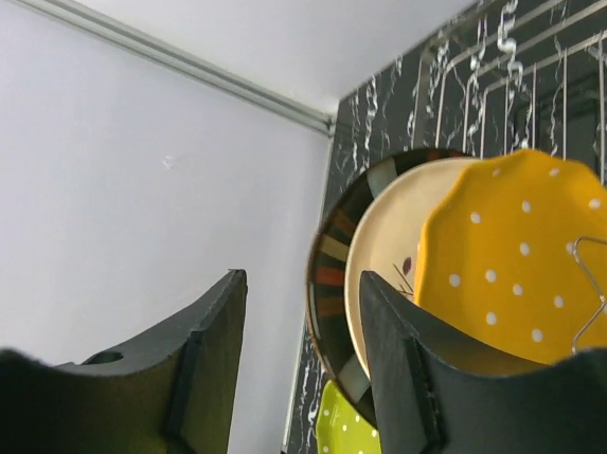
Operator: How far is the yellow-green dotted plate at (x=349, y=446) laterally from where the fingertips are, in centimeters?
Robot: It's 5.2 centimeters right.
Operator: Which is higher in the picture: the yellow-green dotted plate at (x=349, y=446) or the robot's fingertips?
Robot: In the picture, the robot's fingertips appear higher than the yellow-green dotted plate at (x=349, y=446).
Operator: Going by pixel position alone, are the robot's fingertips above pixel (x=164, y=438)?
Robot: Yes.
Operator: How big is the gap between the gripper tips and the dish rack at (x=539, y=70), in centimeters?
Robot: The dish rack at (x=539, y=70) is 42.5 centimeters away.
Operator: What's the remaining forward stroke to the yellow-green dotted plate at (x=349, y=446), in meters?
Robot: 0.037 meters more.
